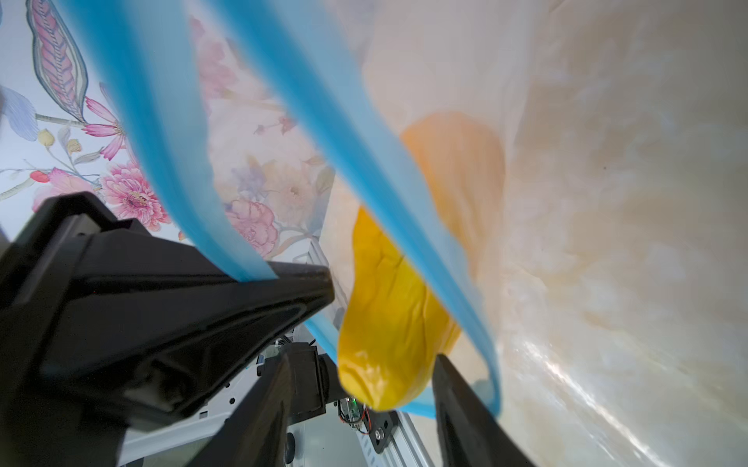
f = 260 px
Operator: Give the straight-line distance between the yellow mango at x=393, y=376 and the tool tip. Use cm. Return JSON.
Robot: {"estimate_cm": 1.0}
